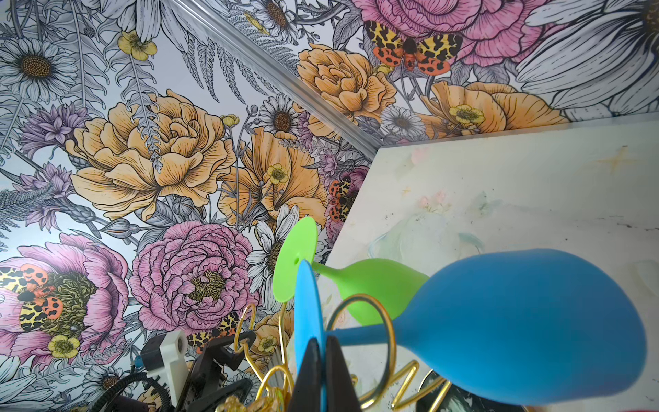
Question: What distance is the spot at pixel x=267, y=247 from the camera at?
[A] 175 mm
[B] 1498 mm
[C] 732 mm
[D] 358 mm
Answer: C

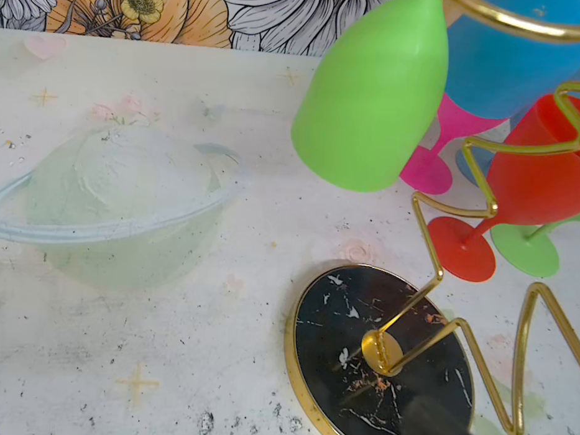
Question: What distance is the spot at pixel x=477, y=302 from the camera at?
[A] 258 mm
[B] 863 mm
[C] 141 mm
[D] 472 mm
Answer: D

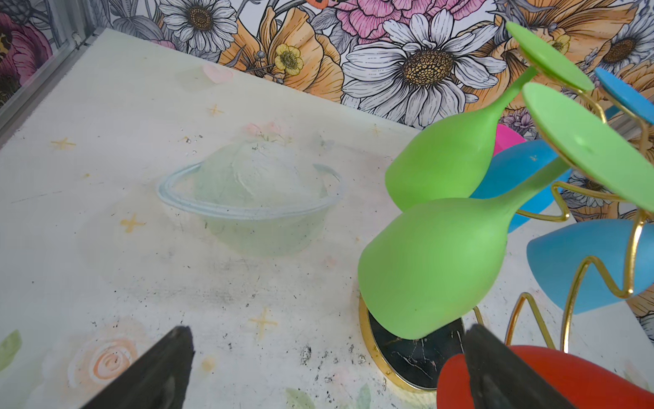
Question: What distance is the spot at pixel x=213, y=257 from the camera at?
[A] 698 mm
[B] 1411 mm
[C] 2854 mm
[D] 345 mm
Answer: D

